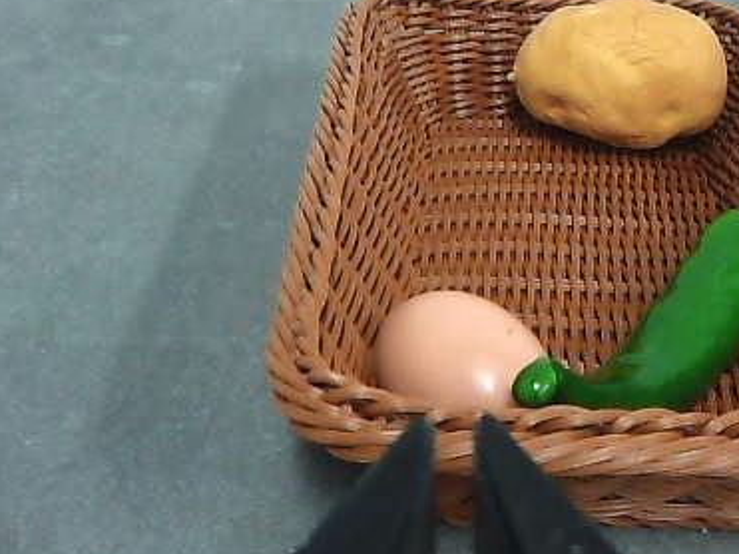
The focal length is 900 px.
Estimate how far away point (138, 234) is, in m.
0.358
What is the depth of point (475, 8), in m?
0.430
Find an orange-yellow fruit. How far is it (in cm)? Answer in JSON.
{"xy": [620, 68], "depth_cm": 37.4}
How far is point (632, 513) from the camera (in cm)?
24.5
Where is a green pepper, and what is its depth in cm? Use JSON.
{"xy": [690, 317], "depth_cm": 27.6}
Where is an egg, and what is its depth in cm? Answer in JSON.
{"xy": [459, 351], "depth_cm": 24.0}
